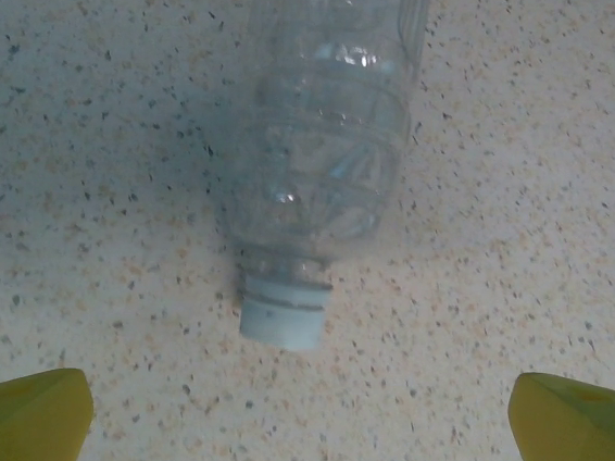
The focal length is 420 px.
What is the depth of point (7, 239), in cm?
15.2
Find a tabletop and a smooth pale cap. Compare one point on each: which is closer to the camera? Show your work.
Tabletop: at (77, 140), depth ~ 16.4 cm
Smooth pale cap: at (284, 320), depth ~ 14.2 cm
Depths: 14.2 < 16.4
Closer to the camera: smooth pale cap
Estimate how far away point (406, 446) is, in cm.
18.4
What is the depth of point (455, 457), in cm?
19.0
